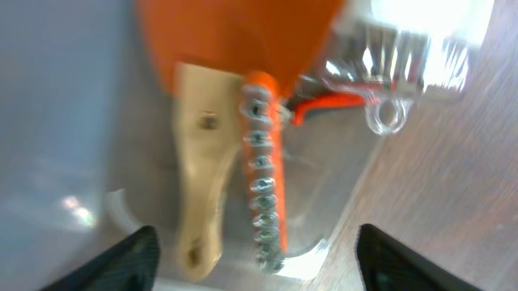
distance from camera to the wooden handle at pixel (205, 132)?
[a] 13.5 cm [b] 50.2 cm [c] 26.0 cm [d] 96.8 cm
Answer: [a]
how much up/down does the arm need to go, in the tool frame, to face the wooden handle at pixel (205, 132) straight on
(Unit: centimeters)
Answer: 1.9 cm up
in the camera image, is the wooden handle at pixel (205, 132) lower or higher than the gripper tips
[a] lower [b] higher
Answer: [b]
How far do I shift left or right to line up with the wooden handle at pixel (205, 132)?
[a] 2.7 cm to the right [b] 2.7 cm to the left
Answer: [b]
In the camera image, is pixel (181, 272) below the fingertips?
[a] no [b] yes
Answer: [b]
